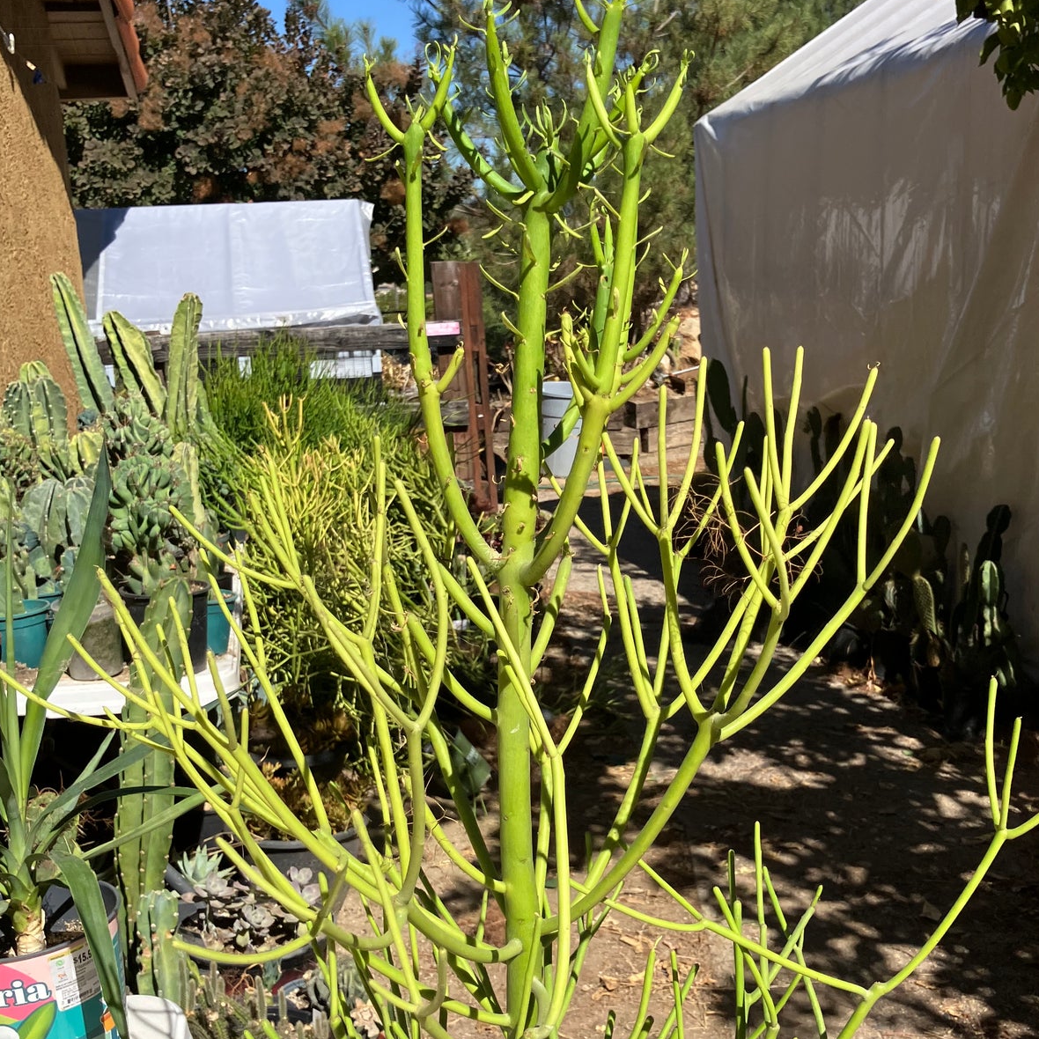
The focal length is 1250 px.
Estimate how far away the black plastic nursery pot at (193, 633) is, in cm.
350.8
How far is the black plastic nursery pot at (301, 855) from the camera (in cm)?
372.5
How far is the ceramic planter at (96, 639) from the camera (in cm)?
336.3
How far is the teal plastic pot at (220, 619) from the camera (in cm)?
378.3
